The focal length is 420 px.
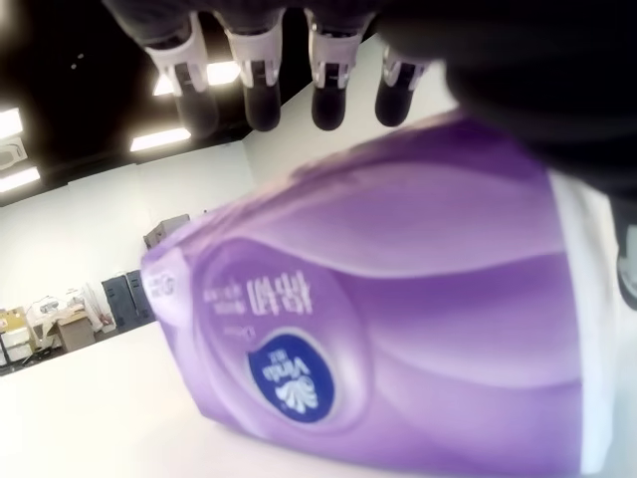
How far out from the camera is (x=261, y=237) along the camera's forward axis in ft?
0.242

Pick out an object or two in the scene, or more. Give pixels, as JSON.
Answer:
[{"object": "pack", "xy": [398, 330]}]

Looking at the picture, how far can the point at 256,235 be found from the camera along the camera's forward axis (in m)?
0.075

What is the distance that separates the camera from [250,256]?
77 mm

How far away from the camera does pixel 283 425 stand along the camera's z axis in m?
0.089
